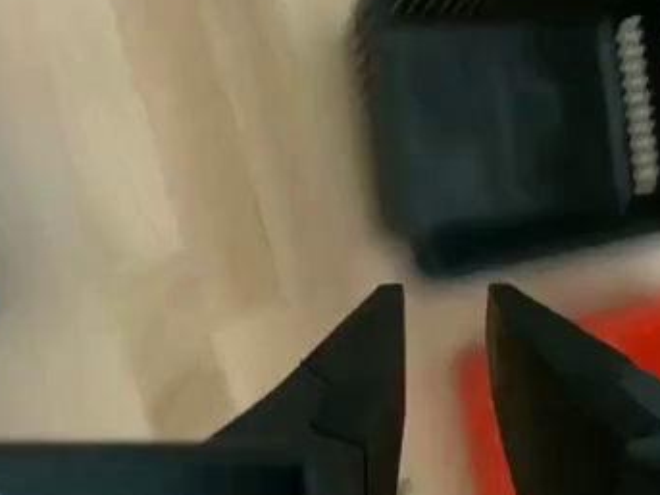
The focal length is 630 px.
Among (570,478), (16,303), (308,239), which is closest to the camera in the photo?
(570,478)

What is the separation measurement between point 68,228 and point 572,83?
35.9cm

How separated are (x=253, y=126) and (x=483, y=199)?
166mm

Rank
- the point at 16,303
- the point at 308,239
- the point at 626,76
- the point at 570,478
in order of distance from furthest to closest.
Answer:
the point at 626,76 → the point at 308,239 → the point at 16,303 → the point at 570,478

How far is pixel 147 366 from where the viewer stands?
1.170ft

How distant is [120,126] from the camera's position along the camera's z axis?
1.159 ft

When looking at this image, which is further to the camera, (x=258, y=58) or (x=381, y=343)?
(x=258, y=58)

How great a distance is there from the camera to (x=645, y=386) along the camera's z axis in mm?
66

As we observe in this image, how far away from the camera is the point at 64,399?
34.2 centimetres

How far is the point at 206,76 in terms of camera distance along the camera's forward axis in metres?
0.37

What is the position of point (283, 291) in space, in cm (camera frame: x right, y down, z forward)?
(-2.7, 2.7, 38.5)

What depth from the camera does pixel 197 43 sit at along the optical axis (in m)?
0.37

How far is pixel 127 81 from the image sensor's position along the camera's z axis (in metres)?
0.35

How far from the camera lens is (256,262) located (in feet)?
1.24

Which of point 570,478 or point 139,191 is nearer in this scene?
point 570,478

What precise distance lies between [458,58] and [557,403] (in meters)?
0.39

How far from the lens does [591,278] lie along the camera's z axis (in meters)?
0.47

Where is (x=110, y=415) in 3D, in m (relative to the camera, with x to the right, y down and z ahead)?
(-0.117, 0.090, 0.349)

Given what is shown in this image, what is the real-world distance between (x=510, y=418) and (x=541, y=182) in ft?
1.27

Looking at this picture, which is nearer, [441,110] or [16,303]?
[16,303]

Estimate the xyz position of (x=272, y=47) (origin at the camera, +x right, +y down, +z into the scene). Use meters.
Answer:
(-0.035, -0.123, 0.384)

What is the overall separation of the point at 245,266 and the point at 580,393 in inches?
12.64

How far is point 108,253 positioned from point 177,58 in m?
0.12
